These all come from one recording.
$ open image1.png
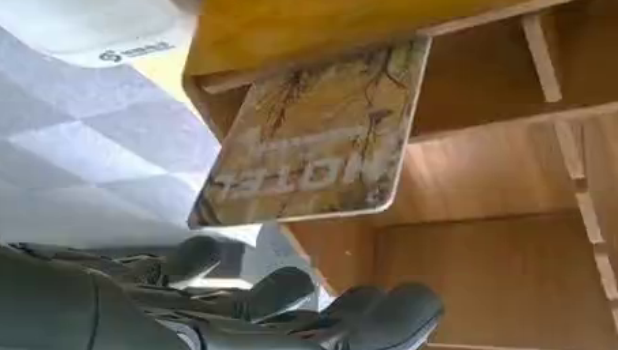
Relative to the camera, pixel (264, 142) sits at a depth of 14.6 cm.
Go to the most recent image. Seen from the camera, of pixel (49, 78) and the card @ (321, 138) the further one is pixel (49, 78).
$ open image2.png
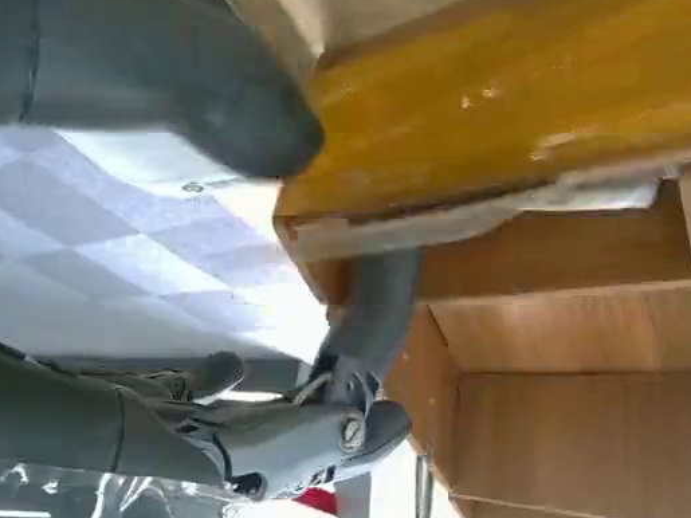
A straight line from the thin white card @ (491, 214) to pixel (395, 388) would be 9.3 cm long.
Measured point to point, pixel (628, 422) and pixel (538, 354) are 3.8 cm apart.
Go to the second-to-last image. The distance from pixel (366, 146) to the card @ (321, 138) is 1.4 cm.
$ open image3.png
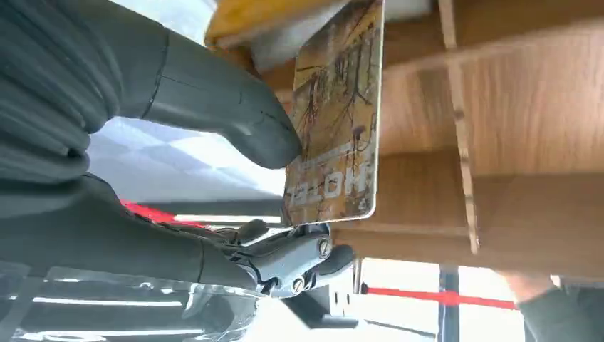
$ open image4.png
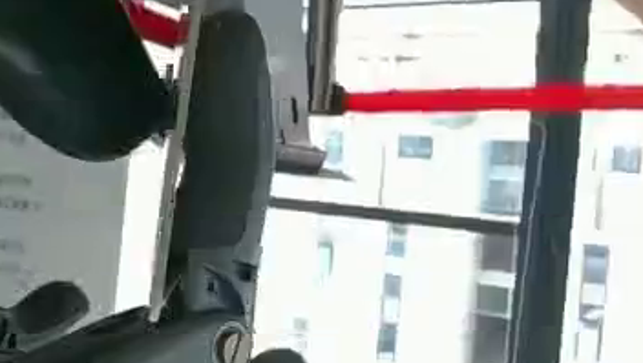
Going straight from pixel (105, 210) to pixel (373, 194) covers 114.2 cm.
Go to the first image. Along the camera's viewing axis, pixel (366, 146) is 12.6 cm out.
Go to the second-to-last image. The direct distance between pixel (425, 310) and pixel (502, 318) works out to 62.4 cm.
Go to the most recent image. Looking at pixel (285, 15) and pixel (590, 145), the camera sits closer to pixel (285, 15).
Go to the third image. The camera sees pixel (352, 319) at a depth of 125.3 cm.
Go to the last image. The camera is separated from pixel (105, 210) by 286.8 cm.
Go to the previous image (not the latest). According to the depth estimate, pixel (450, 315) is 264.8 cm from the camera.
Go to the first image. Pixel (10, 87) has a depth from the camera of 188.5 cm.
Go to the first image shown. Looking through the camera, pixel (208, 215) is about 13.7 cm away.
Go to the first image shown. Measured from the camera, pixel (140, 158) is 228.0 cm away.
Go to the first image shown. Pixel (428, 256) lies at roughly 25.0 cm from the camera.
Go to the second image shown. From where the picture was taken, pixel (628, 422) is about 21.0 cm away.
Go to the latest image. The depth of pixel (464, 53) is 334.5 cm.
